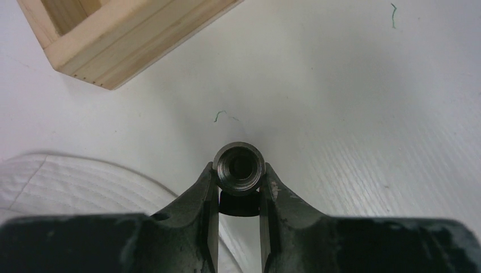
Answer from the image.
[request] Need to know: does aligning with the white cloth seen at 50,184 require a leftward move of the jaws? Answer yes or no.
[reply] Yes.
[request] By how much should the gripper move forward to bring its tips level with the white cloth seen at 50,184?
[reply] 0.6 cm from the fingertips.
